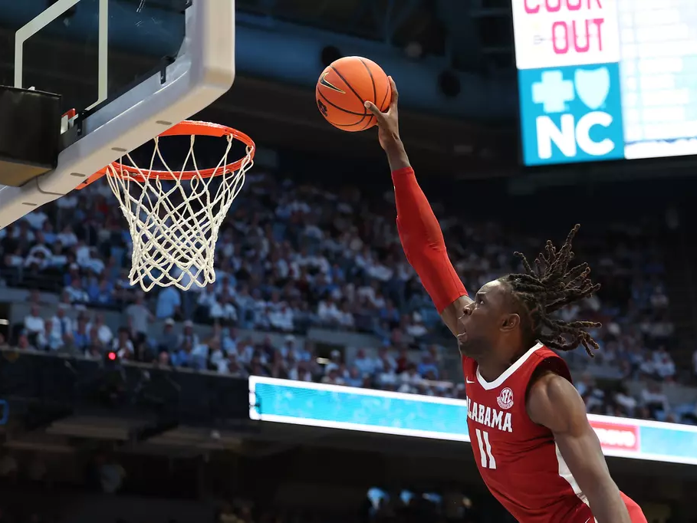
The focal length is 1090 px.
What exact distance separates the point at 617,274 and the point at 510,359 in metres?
15.6

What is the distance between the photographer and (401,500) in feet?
45.3

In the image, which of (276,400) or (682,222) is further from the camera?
(682,222)

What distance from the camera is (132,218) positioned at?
6106 millimetres

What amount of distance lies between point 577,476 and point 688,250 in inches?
659

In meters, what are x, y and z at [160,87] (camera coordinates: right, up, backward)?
(-0.63, 0.59, -3.67)

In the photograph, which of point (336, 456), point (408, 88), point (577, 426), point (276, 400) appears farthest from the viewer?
point (408, 88)

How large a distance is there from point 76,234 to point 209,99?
949 centimetres

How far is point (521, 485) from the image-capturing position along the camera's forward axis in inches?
130

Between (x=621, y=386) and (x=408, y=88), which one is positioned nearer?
(x=621, y=386)

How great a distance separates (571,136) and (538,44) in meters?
1.36

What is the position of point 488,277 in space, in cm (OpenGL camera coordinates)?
(222, -26, -1733)

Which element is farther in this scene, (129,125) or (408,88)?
(408,88)

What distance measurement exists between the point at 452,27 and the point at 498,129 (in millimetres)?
1820

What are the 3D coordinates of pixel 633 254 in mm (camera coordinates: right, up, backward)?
(4900, 112, -18813)

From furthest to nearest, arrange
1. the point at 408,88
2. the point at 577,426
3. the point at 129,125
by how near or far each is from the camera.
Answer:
the point at 408,88, the point at 129,125, the point at 577,426

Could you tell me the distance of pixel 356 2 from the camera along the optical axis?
1709 centimetres

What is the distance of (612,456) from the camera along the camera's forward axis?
544 inches

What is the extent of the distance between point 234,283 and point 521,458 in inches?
409

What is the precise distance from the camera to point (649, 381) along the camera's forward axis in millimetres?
14752

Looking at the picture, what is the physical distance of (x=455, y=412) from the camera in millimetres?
12797

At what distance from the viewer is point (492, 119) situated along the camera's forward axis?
17968 millimetres

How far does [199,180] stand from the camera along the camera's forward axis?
6619mm
